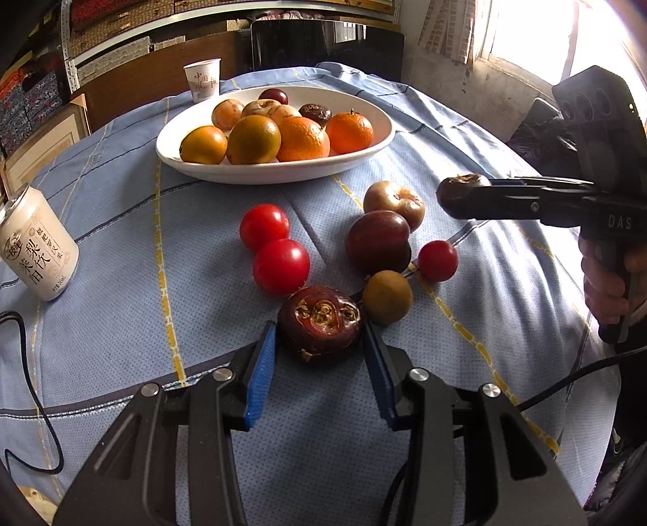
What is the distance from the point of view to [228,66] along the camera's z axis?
0.859m

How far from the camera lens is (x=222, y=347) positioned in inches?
4.78

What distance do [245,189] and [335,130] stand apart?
9.7 cm

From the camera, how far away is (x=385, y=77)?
118.6cm

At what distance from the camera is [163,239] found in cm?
16.1

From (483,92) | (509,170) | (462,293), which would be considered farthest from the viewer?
(483,92)

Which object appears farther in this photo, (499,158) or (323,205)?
(499,158)

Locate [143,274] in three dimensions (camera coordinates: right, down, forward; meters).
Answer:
(-0.124, 0.005, 0.143)

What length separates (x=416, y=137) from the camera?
286mm

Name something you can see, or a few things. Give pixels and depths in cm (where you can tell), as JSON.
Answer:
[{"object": "paper cup", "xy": [203, 79], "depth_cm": 32.0}, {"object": "white bowl", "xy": [375, 139]}, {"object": "drink can", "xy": [39, 247]}, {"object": "dark water chestnut", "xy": [320, 321]}, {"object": "pale round fruit", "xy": [394, 202], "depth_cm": 15.7}, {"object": "dark red plum", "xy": [378, 241], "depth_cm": 13.1}]

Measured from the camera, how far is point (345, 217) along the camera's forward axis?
18.3 centimetres

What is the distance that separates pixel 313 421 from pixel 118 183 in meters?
0.304

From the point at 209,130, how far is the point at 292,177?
0.079 metres

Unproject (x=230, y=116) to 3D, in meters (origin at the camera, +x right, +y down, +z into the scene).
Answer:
(-0.103, -0.173, 0.235)

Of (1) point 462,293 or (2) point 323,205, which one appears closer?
(1) point 462,293

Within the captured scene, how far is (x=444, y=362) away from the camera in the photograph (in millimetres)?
118

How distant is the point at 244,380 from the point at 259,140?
140 millimetres

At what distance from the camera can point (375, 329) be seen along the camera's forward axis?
4.30 inches
